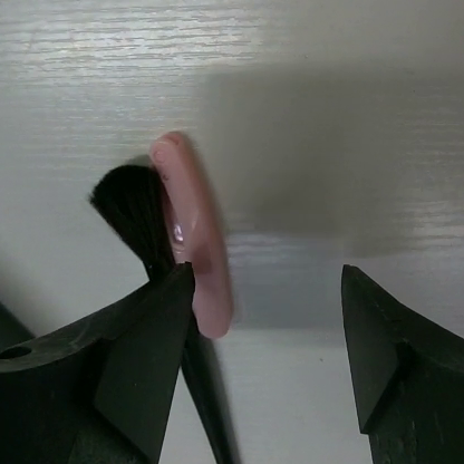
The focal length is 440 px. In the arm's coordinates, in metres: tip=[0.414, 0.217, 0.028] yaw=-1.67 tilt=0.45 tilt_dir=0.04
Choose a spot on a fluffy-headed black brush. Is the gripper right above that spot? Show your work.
Fluffy-headed black brush: pixel (129, 195)
Spot straight below the gripper: (268, 259)
Gap right in the picture ≈ -0.043 m
Gap up in the picture ≈ 0.028 m
Picture right, in the arm's axes = (cos(yaw), sin(yaw)) = (cos(-1.67), sin(-1.67)) = (-0.099, -0.995)
Picture up, in the arm's axes = (-sin(yaw), cos(yaw)) = (0.995, -0.099)
Move = gap right × picture right + gap up × picture up = -0.043 × (-0.099, -0.995) + 0.028 × (0.995, -0.099) = (0.032, 0.040) m
Goal = tip + move = (0.414, 0.217) + (0.032, 0.040) = (0.446, 0.257) m
Distance to move = √(0.032² + 0.040²) = 0.051 m
Lined up (within 0.02 m)? 0.051 ≥ 0.02, so no
